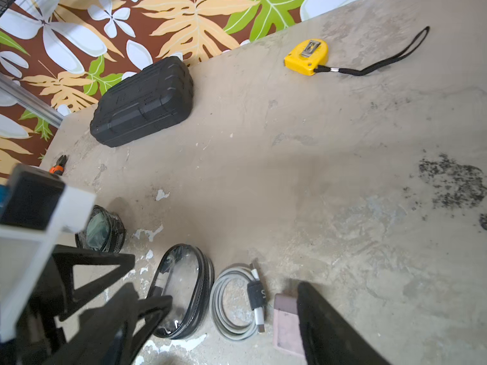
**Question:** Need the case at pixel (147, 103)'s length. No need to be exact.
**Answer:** 25 cm

